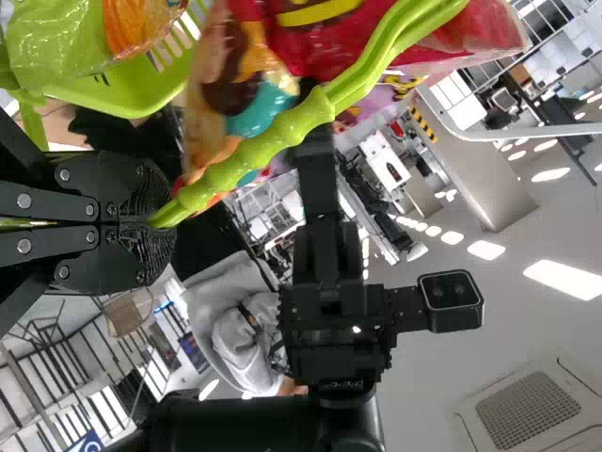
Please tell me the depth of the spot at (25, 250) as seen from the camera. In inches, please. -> By my estimate, the spot at (25, 250) is 4.8in from the camera.
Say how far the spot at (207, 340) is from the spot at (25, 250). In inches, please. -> The 3D distance between the spot at (207, 340) and the spot at (25, 250) comes to 62.5in.
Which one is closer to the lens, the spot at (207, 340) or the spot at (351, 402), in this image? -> Looking at the spot at (207, 340) and the spot at (351, 402), what sits nearer the lens is the spot at (351, 402).
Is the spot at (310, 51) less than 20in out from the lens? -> yep
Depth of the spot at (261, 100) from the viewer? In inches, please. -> The z-distance from the camera to the spot at (261, 100) is 7.2in.
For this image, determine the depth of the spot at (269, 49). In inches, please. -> The spot at (269, 49) is at a depth of 7.1in.
